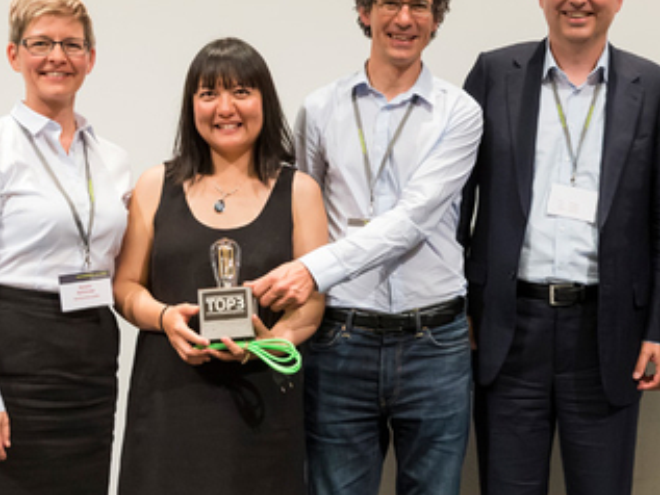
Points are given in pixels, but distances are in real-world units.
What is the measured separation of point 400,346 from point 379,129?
1.73ft

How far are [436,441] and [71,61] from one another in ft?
4.00

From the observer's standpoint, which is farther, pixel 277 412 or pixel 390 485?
pixel 390 485

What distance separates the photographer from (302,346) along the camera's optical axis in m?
2.42

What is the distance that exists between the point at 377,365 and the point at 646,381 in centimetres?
71

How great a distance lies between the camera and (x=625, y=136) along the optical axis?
7.97 ft

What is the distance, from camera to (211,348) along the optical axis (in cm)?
205

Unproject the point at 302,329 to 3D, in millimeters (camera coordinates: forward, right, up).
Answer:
(2189, -58, -182)

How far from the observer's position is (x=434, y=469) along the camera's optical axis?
2.39m

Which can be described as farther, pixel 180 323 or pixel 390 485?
pixel 390 485

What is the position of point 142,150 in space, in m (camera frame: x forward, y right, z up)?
(3.17, -0.58, 0.30)

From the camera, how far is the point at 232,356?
2092 mm

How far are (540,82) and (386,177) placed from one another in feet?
1.66

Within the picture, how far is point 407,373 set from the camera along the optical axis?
234 centimetres

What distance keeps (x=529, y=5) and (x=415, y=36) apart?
0.80 meters

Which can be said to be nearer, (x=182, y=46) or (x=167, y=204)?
(x=167, y=204)

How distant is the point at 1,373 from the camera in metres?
2.18

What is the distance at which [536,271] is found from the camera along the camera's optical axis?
248cm

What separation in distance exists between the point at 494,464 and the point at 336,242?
782 millimetres

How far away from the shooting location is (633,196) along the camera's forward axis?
8.01 feet

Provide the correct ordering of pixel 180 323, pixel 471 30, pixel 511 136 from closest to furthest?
pixel 180 323, pixel 511 136, pixel 471 30

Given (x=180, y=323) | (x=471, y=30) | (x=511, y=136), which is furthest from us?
(x=471, y=30)

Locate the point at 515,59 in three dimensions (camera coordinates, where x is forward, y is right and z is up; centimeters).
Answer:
(257, 49, 50)
